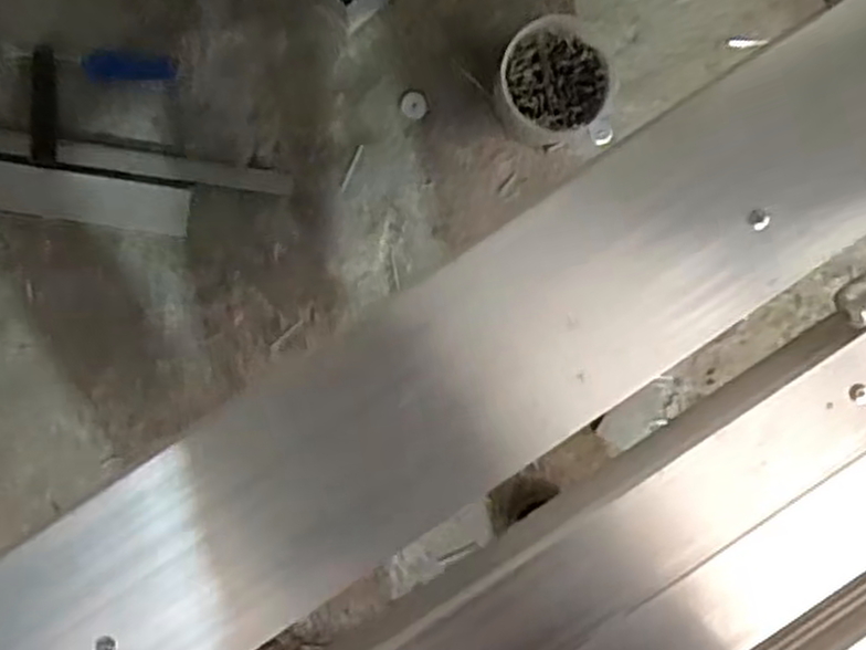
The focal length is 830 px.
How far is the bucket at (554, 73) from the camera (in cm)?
88.5
